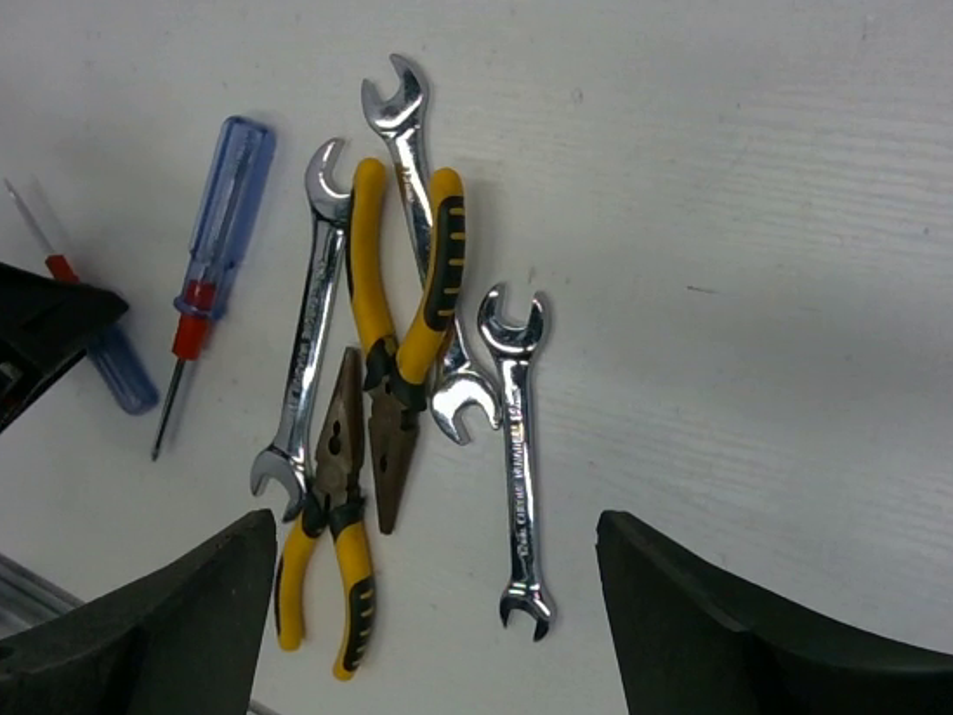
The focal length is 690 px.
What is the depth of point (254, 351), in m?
0.340
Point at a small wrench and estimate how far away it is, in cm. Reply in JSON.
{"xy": [512, 346], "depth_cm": 27.1}
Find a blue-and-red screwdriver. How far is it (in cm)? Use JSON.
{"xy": [247, 143], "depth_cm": 30.1}
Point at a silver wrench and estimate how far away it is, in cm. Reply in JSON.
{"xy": [285, 459], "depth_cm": 33.7}
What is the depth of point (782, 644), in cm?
7.5
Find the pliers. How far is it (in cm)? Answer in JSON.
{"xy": [396, 365], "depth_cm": 28.7}
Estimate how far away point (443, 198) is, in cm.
25.4
